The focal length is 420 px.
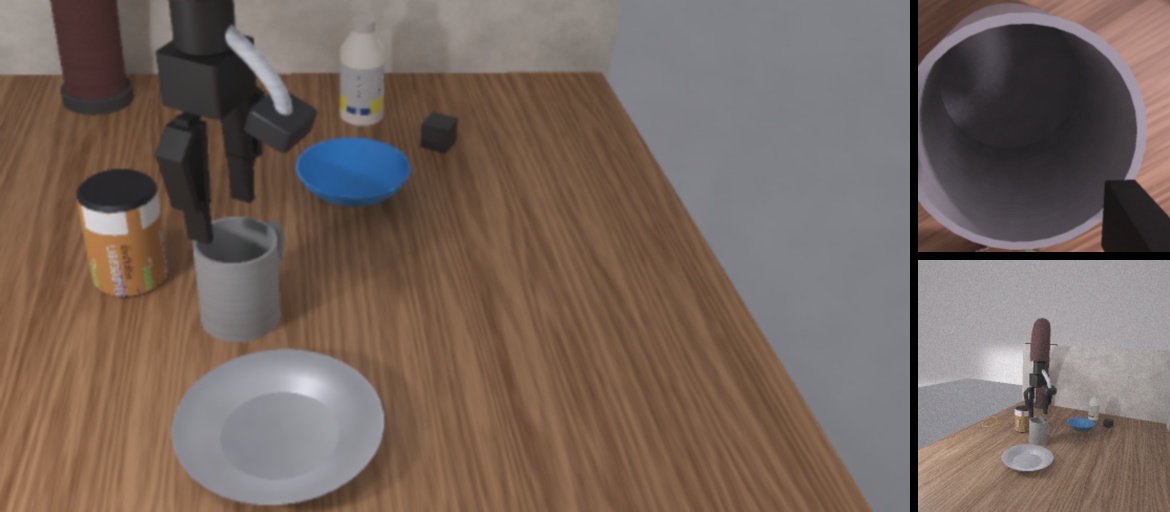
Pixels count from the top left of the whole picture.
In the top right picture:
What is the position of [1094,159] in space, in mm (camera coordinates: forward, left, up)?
(166, -19, -13)

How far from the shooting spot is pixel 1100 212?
0.460ft

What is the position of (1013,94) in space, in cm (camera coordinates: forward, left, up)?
(21.6, 1.5, 1.6)

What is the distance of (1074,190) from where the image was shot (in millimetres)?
162

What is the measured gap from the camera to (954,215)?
140mm

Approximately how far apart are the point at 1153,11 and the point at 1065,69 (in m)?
0.051

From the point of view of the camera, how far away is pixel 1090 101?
0.630 ft

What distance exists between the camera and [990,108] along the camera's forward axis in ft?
0.711

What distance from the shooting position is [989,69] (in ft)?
0.691

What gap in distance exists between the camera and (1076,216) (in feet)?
0.480

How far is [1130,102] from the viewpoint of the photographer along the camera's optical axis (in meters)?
0.134
